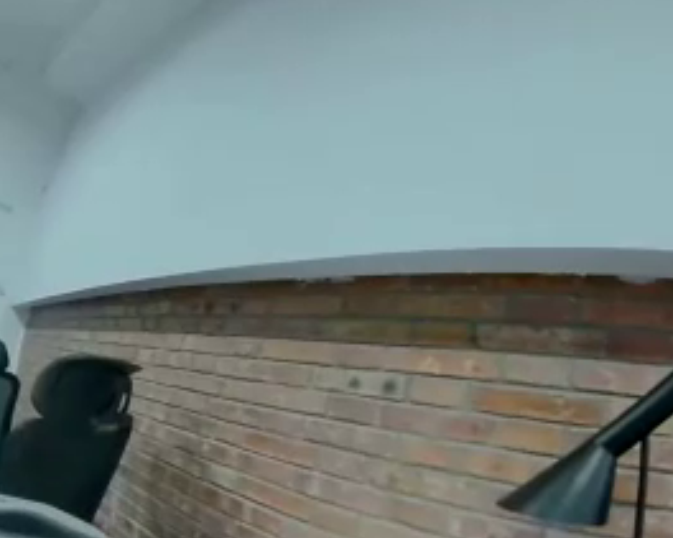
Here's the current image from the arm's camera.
Is the spot at pixel (174,72) nearer than 300 cm to the camera or not? Reply YES or NO.
YES.
Compare the spot at pixel (312,345) with the spot at pixel (597,450): which one is closer to the camera?
The spot at pixel (597,450).
Need the camera-distance difference: the spot at pixel (240,62) minus the spot at pixel (477,414).
75.2 cm.
Need depth of the spot at pixel (506,116) from the camera.
66.7 cm.
What depth would a depth sensor at the camera report for the spot at pixel (95,131)?
231.6 cm.
Estimate how far the spot at pixel (477,414) lies from the spot at pixel (95,131) in the physical scene.
270.5 cm.
